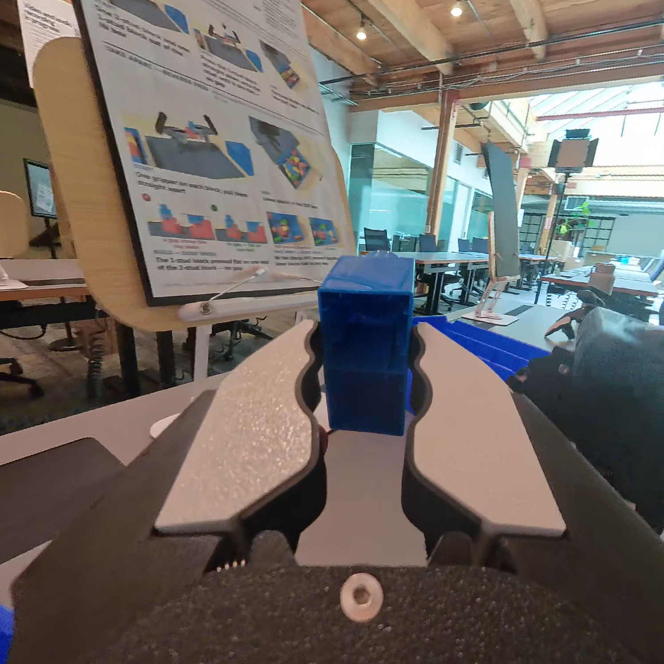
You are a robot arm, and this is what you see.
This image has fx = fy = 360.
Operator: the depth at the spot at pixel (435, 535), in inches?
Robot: 2.7 in.
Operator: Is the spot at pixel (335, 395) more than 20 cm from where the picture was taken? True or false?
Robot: False.
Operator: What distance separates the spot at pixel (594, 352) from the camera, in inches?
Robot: 4.6 in.
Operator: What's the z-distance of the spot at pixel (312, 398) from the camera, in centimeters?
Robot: 10.2 cm.
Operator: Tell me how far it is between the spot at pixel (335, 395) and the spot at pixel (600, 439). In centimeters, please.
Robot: 14.8 cm.
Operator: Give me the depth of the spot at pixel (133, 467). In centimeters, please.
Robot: 7.4 cm.
